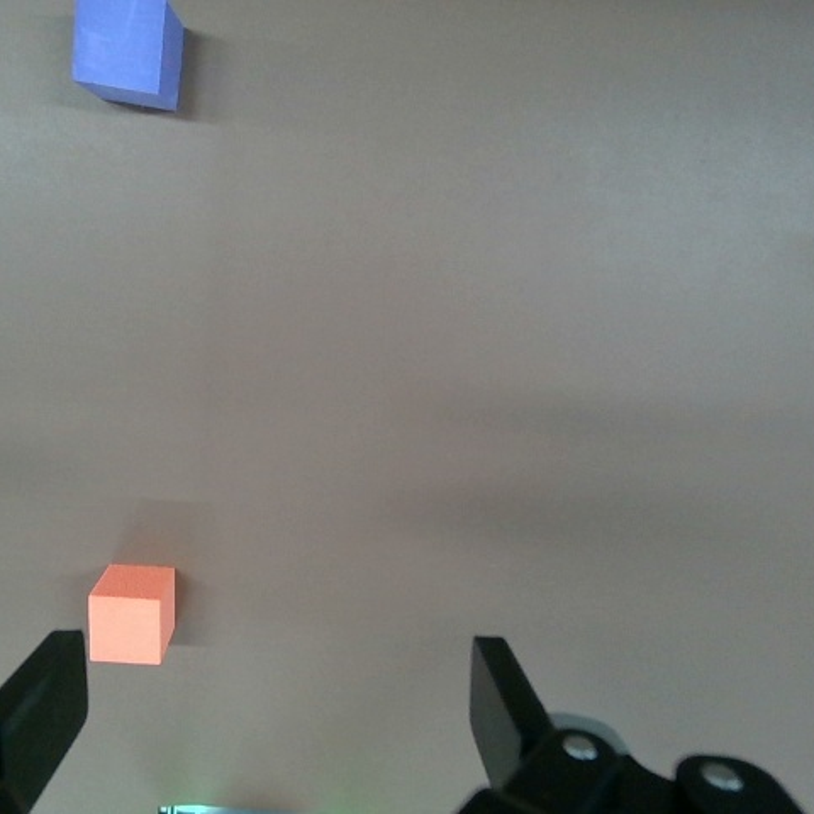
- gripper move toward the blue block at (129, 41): 121 millimetres to the left, 275 millimetres up, 312 millimetres forward.
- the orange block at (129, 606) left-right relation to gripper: Left.
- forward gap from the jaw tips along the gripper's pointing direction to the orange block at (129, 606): 368 millimetres.
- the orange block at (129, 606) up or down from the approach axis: Down.
